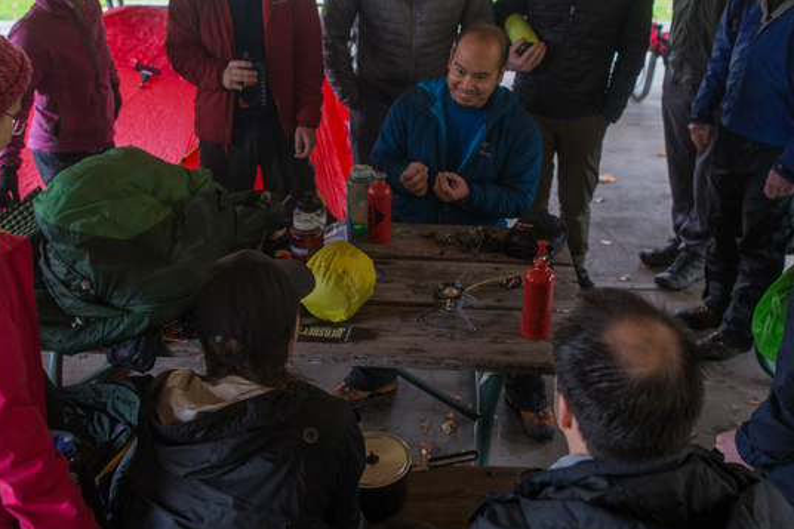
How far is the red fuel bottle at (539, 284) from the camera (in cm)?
198.0
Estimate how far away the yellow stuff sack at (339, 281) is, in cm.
204.7
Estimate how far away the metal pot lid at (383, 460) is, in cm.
185.6
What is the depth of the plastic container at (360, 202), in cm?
250.6
